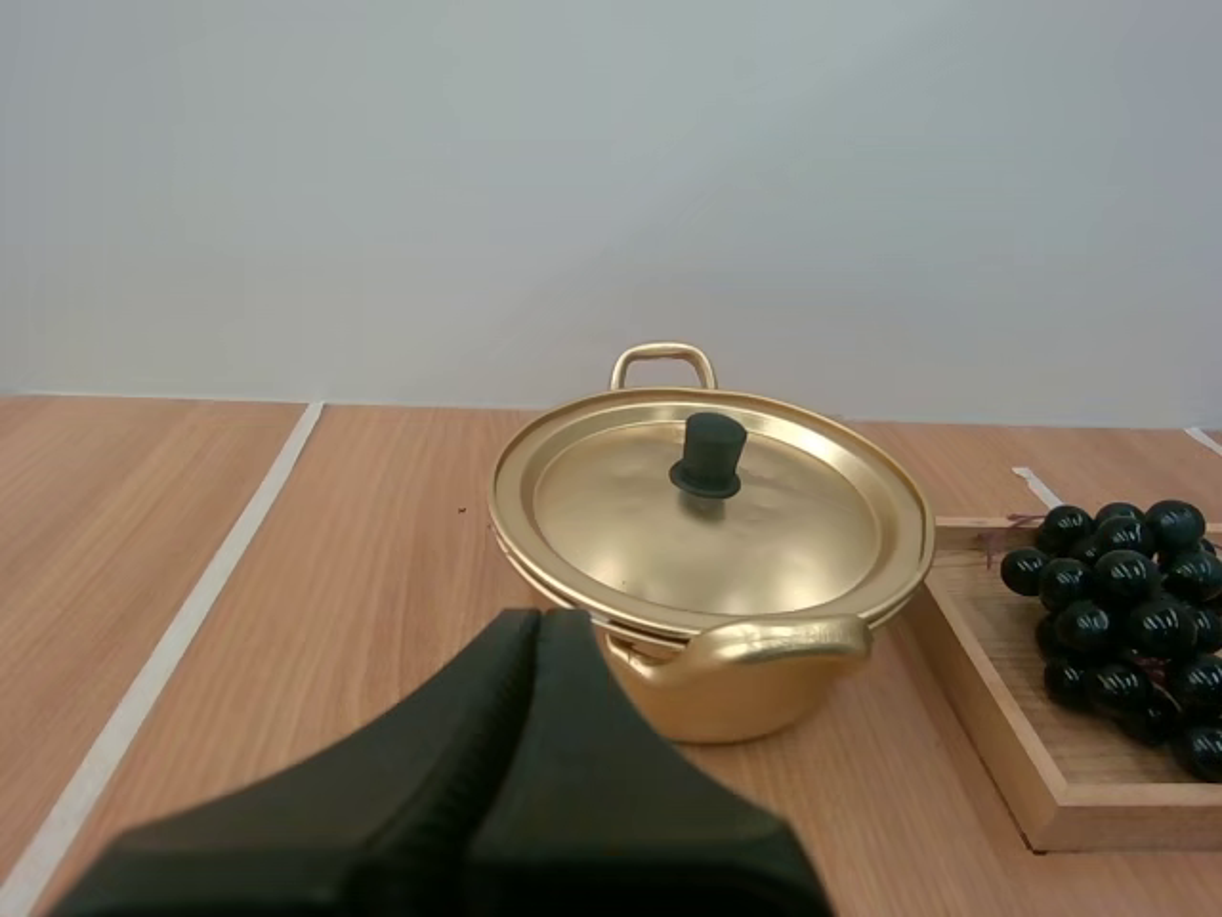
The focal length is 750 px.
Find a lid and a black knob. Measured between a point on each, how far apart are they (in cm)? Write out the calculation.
Lid: pixel (680, 511), depth: about 26.7 cm
Black knob: pixel (707, 472), depth: about 27.4 cm
Gap in the image plane: about 1.7 cm
Depth gap = 27.4 - 26.7 = 0.7 cm
Total distance = sqrt(gap in the image plane^2 + depth gap^2) = sqrt(1.7^2 + 0.7^2) = 1.8 cm
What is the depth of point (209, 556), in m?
0.342
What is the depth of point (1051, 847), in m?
0.241
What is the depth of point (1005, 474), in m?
0.457
